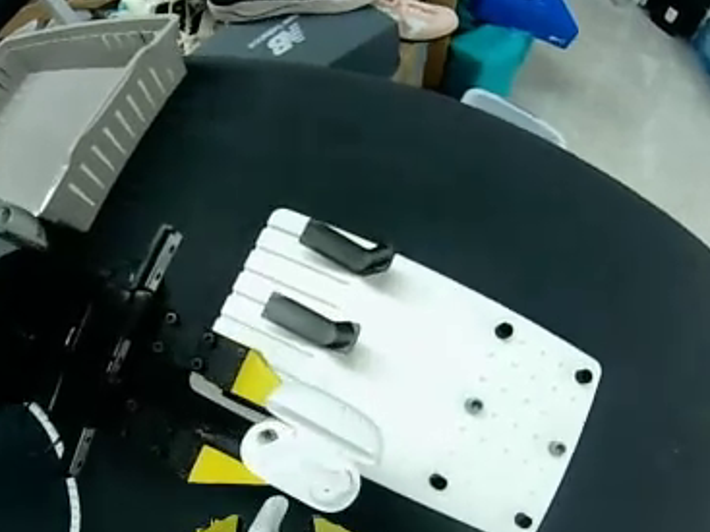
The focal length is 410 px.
Q1. Could you figure out which of point (x=442, y=366) and the open case at (x=304, y=461) is farther away? Return JSON.
A1. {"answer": "point (x=442, y=366)"}

Q2. Point (x=378, y=33) and point (x=442, y=366): distance? (Unit: inches) Return JSON.
A2. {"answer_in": 21}

Q3. Is point (x=188, y=498) nearer to the camera than point (x=126, y=97), or the other way round? Return JSON.
A3. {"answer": "point (x=188, y=498)"}

Q4. Answer this for the image: point (x=414, y=515) closer to the camera than point (x=393, y=169)? Return JSON.
A4. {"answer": true}

Q5. At what distance from the camera does point (x=513, y=484) appear? (Unit: inches) Return JSON.
A5. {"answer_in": 10}

Q6. How far does point (x=378, y=33) lie from the point of view of this shot? (Unit: inches) Return JSON.
A6. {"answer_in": 23}

